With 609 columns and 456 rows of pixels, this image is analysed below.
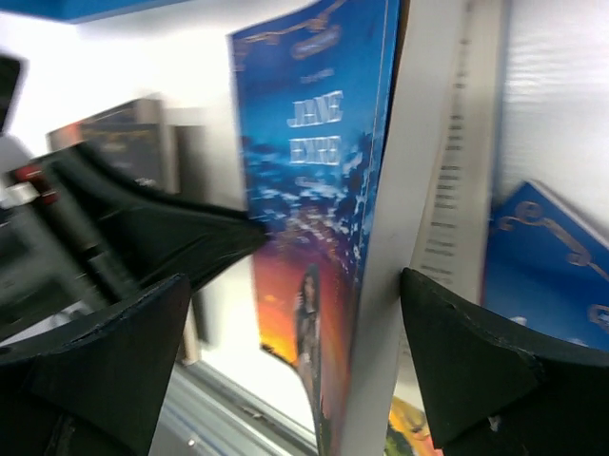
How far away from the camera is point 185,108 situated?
0.971 feet

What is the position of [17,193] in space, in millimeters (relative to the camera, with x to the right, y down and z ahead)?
(-135, -17, 173)

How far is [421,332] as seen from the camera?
0.12 m

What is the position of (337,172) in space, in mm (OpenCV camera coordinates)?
(14, -26, 169)

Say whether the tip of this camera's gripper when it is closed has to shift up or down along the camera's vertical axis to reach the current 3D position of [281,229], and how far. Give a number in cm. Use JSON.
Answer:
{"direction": "up", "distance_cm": 2.0}

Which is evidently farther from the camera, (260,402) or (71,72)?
(71,72)

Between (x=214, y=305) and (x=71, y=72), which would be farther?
(x=71, y=72)

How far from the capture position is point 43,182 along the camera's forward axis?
0.18m

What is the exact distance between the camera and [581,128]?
5.64 inches

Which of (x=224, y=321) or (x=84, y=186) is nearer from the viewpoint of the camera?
(x=84, y=186)

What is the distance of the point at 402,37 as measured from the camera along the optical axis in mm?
123

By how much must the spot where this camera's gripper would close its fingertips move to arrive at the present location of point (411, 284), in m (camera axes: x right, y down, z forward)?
(0.041, -0.001, -0.020)

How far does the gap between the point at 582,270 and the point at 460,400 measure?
3.45 inches

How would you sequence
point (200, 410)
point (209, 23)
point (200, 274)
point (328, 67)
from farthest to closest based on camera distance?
point (200, 410) > point (209, 23) > point (200, 274) > point (328, 67)

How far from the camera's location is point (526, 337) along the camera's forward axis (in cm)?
7.7

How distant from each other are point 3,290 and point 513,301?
9.51 inches

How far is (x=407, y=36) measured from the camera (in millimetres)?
124

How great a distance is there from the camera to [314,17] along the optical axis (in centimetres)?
16.8

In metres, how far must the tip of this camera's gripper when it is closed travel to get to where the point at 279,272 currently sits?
0.08

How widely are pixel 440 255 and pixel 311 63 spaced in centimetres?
11.3

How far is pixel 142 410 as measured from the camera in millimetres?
105

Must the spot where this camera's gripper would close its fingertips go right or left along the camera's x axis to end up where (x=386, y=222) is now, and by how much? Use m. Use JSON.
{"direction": "right", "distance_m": 0.035}

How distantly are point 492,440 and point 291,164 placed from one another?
155 millimetres

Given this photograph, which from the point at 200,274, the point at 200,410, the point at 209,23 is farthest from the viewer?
the point at 200,410

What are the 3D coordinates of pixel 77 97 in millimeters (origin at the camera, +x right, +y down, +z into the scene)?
(-252, -147, 409)

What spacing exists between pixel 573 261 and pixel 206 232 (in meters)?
0.18

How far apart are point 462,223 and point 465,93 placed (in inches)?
2.36
